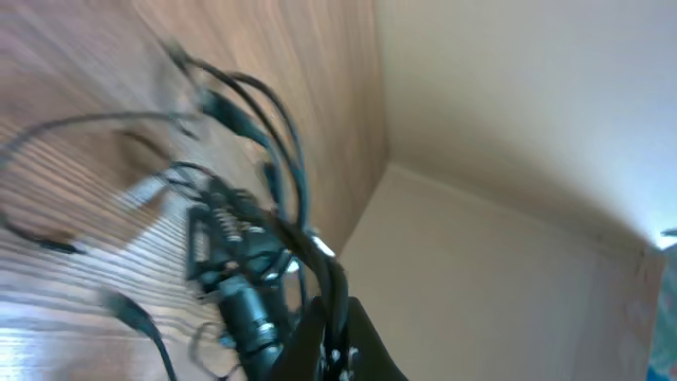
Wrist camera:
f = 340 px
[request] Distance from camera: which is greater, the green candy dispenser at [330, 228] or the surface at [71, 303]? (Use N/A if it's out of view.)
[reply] N/A
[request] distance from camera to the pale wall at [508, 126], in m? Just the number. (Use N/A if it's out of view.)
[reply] 0.744
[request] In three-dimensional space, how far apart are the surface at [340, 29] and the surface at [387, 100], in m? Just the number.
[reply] 0.328
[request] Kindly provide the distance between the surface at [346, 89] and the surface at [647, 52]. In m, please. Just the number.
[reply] 0.463
